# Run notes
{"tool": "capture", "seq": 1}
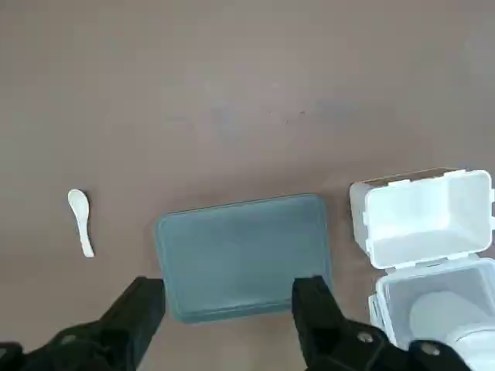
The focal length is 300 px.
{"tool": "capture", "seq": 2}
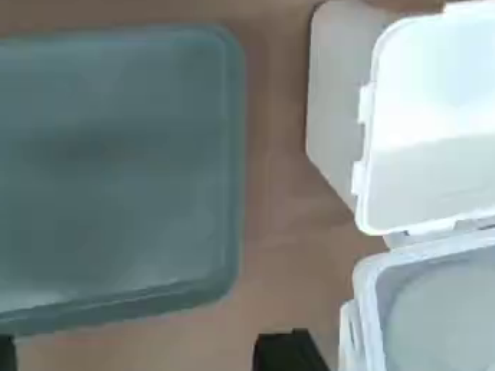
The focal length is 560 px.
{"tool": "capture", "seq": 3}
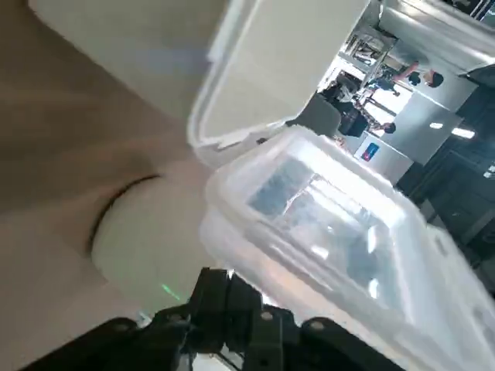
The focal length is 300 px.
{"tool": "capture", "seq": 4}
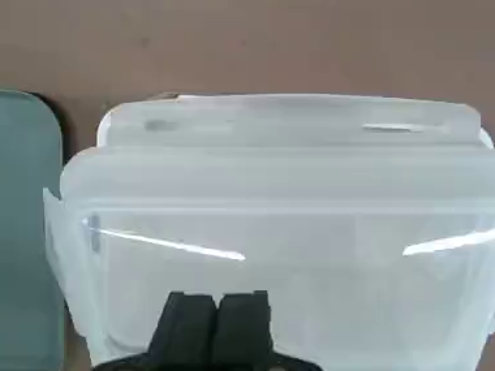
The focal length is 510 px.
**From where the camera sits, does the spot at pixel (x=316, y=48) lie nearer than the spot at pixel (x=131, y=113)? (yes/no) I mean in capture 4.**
no

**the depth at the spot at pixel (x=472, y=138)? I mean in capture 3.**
Around 536.5 cm.

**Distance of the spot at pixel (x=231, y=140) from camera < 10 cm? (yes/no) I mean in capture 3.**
no

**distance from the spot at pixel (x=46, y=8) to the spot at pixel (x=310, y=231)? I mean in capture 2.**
They're about 29.6 cm apart.

